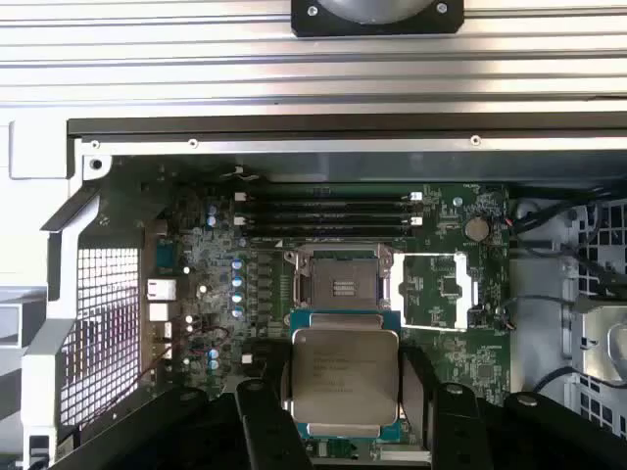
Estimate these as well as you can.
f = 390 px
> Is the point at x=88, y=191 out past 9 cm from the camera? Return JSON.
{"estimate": true}
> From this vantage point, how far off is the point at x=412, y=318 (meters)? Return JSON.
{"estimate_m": 0.333}
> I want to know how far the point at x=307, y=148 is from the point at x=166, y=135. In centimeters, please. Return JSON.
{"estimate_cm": 7.1}
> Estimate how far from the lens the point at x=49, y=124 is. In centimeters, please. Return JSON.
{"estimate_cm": 19.4}
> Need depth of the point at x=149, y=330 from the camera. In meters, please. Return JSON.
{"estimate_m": 0.319}
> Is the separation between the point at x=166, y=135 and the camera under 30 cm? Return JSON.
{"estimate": true}
